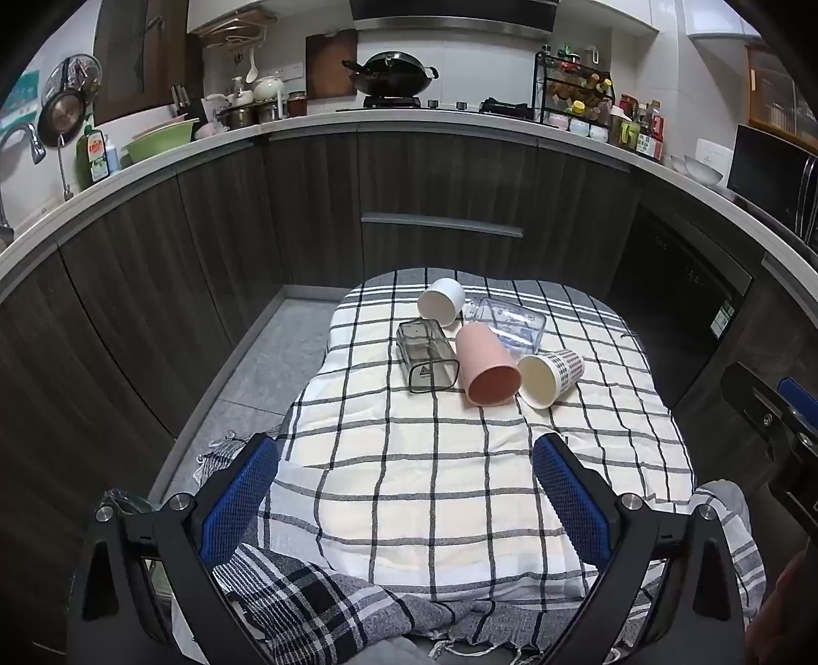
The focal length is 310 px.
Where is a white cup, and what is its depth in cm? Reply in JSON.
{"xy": [442, 302], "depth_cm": 49.0}
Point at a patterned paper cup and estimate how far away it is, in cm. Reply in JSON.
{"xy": [552, 376], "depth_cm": 35.8}
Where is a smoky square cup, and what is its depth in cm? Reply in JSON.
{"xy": [427, 353], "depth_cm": 45.7}
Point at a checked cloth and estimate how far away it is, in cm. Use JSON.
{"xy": [435, 461], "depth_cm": 34.3}
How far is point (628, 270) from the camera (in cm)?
89.4
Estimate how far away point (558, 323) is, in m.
0.538
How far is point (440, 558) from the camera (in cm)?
25.7
